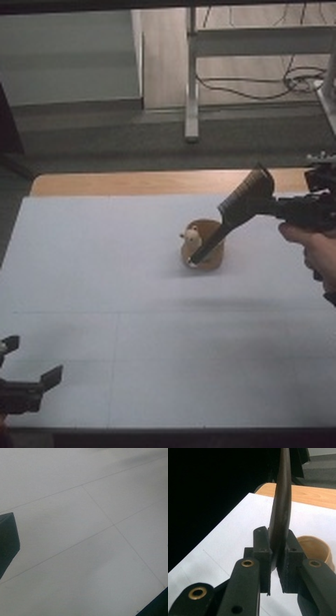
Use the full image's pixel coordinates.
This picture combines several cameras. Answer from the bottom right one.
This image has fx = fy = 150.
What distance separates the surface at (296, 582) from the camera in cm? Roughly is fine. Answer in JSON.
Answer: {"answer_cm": 8}
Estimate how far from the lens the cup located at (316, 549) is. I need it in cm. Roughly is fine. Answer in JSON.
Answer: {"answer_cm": 29}
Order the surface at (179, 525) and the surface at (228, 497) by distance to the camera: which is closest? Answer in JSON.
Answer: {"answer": "surface at (179, 525)"}
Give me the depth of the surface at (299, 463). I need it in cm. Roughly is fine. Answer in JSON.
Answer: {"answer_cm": 131}
